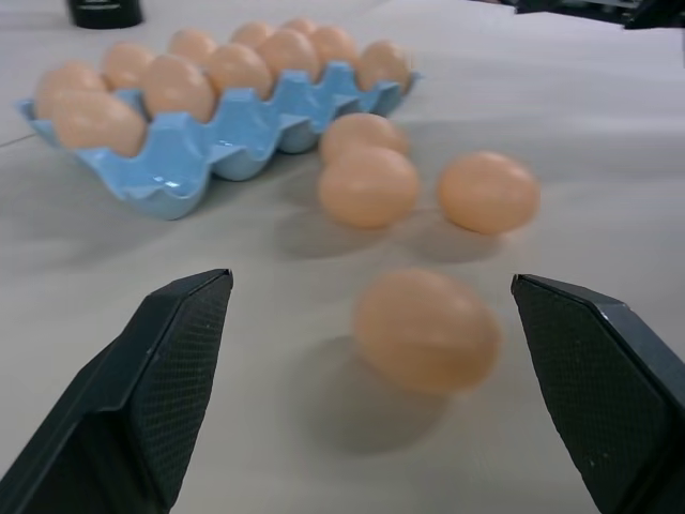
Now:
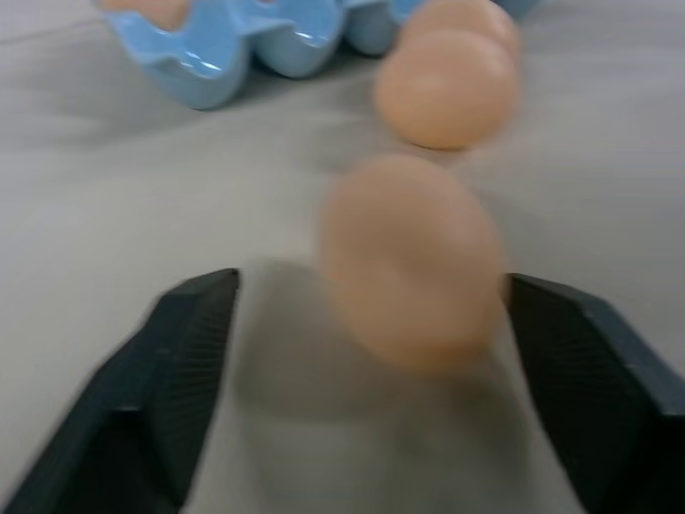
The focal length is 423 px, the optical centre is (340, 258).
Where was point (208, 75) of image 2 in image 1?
[184, 196]
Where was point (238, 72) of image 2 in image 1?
[203, 188]
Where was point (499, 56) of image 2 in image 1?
[402, 162]
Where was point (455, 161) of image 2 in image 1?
[383, 233]
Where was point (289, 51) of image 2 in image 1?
[240, 166]
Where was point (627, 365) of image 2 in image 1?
on the gripper
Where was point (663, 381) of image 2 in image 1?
on the gripper
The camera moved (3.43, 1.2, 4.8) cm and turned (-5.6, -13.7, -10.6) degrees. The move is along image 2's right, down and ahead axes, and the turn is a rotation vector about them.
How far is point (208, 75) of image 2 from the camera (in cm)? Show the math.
In image 1: (184, 196)
Lens distortion: small
Without the rotation = (184, 196) rotated by (5.6, 13.7, 10.6) degrees = (306, 140)
Disparity in x = 306 - 208 = 98 px
Pixels from centre = 306 - 340 = -34 px
Depth = (focal length × move right - pixels from centre × move ahead) / disparity = (423 × 3.43 - (-34) × 4.8) / 98 = (1450.89 - (-163.2)) / 98 = 1614.09 / 98 = 16.5 cm
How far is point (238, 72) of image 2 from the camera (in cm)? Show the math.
In image 1: (203, 188)
Lens distortion: small
Without the rotation = (203, 188) rotated by (5.6, 13.7, 10.6) degrees = (325, 134)
Disparity in x = 325 - 238 = 87 px
Pixels from centre = 325 - 340 = -15 px
Depth = (focal length × move right - pixels from centre × move ahead) / disparity = (423 × 3.43 - (-15) × 4.8) / 87 = (1450.89 - (-72)) / 87 = 1522.89 / 87 = 17.5 cm
